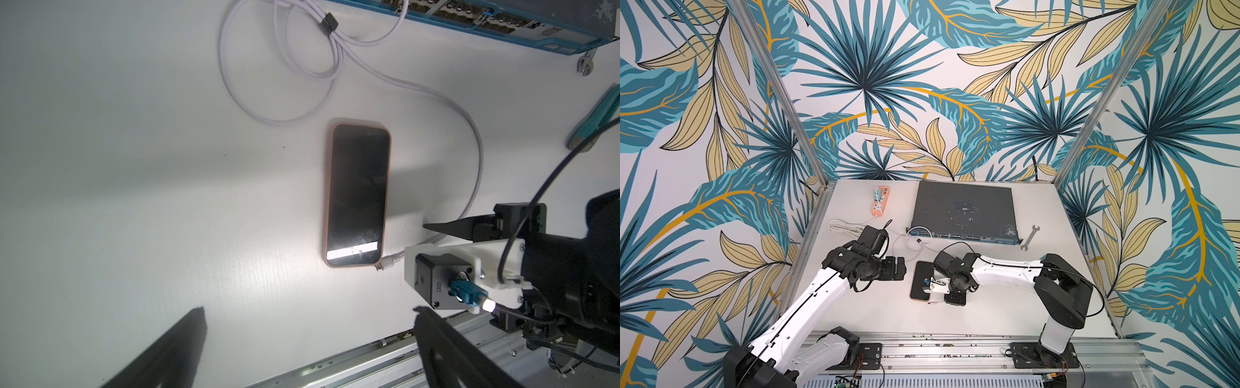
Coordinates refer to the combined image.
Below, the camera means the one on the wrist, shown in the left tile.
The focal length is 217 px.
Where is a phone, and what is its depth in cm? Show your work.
Location: (357, 194)
Edge pixels: (350, 266), (361, 124)
Span in pixels = sqrt((361 - 350)^2 + (266 - 124)^2) = 142 px
Real span: about 15.0 cm
Distance from the camera = focal length * real span / span in pixels = 217 * 15.0 / 142 = 22.9 cm
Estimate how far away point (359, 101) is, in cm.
24.4
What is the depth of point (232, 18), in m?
0.20
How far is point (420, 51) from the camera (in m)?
0.26
